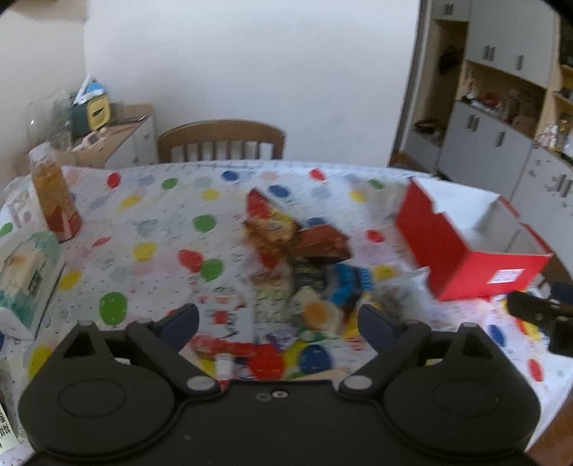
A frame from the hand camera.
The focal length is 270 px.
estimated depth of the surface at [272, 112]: 46 inches
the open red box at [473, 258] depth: 12 inches
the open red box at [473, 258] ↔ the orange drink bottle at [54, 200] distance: 26 inches
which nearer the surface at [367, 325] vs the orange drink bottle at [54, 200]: the surface at [367, 325]
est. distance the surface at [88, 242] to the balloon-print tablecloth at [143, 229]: 4 inches
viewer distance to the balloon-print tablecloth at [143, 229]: 17 inches
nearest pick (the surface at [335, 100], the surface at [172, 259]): the surface at [172, 259]
